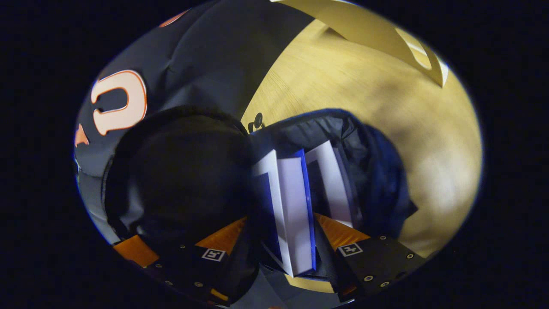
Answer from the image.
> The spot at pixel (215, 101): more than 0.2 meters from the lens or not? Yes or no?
Yes.
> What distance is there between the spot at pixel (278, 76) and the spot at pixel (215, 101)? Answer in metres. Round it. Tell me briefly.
About 0.23 meters apart.
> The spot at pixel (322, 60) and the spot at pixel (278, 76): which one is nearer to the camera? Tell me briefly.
The spot at pixel (322, 60).
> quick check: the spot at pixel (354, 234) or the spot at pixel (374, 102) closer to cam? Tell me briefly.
the spot at pixel (354, 234)
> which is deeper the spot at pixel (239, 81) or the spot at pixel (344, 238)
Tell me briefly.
The farther one is the spot at pixel (239, 81).
